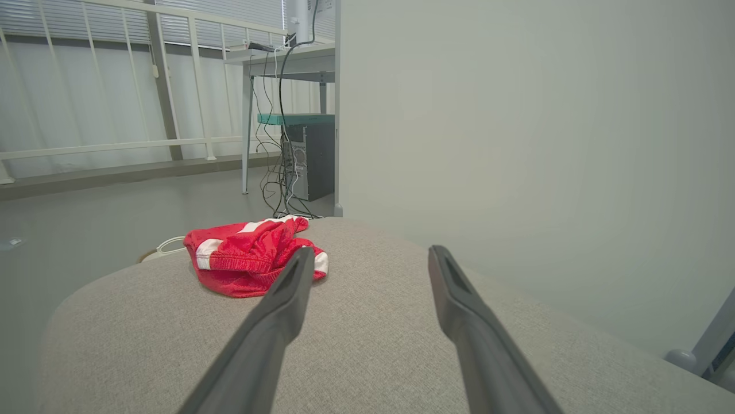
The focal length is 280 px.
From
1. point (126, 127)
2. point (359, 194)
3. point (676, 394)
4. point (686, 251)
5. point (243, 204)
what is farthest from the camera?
point (126, 127)

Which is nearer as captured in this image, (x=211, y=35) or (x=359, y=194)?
(x=359, y=194)

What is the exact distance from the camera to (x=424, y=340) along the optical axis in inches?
10.73

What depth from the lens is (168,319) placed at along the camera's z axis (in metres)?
0.298

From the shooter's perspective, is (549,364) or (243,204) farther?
(243,204)

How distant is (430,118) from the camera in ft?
2.306

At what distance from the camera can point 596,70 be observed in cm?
45.8

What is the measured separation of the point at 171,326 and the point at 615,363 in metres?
0.444

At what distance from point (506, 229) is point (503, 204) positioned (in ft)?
0.186

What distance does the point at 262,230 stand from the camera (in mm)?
370

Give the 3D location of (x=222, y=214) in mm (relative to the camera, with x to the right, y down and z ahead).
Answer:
(-816, -87, 1593)

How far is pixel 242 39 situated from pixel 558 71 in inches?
99.23

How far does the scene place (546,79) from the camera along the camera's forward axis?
514 mm

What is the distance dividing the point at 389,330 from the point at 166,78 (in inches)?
101.37

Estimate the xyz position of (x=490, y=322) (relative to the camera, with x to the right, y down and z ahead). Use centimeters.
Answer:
(3.1, 2.3, 7.1)

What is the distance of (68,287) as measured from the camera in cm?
97.9

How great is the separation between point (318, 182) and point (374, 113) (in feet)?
3.663

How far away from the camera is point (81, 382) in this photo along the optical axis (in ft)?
0.770

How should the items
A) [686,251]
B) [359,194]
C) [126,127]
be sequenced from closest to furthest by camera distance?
[686,251] < [359,194] < [126,127]

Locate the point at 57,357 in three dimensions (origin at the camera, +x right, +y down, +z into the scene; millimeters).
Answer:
(-301, 124, 259)

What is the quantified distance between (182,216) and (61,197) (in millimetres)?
1094

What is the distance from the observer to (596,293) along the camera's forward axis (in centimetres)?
53.7

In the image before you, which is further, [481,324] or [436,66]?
[436,66]
